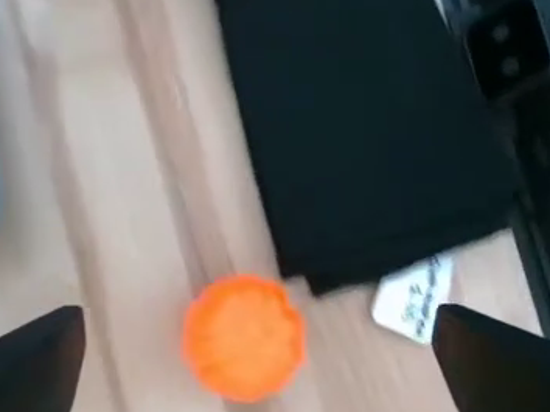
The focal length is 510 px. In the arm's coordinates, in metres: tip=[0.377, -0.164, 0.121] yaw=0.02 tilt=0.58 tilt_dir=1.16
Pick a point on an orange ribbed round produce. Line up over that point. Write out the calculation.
Orange ribbed round produce: pixel (243, 327)
Where the gripper would land: (171, 332)
Error right in the image ≈ 0.023 m
Error up in the image ≈ 0.003 m
Image right, in the arm's axes = (cos(yaw), sin(yaw)) = (cos(0.02), sin(0.02)) = (1.000, 0.020)
Image up, in the arm's axes = (-sin(yaw), cos(yaw)) = (-0.020, 1.000)
Move = error right × image right + error up × image up = 0.023 × (1.000, 0.020) + 0.003 × (-0.020, 1.000) = (0.023, 0.003) m
Goal = tip + move = (0.377, -0.164) + (0.023, 0.003) = (0.400, -0.161) m
Distance to move = √(0.023² + 0.003²) = 0.023 m
Lined up before the move (within 0.02 m)? 0.023 ≥ 0.02, so no
